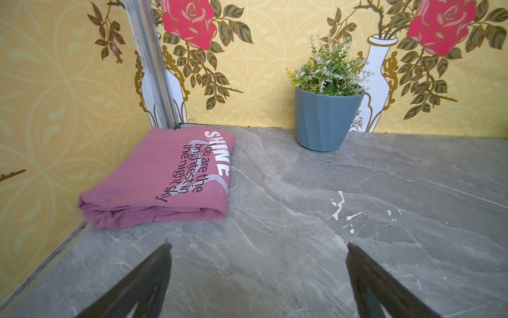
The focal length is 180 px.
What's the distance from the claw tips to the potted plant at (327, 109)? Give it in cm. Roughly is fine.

Roughly 30 cm

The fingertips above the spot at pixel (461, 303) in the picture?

Yep

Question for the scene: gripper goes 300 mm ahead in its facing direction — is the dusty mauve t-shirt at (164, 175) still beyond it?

Nope

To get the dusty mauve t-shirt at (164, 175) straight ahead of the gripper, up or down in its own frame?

Down

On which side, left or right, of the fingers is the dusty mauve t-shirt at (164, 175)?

Left

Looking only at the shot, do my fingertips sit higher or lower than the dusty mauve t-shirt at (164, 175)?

Lower

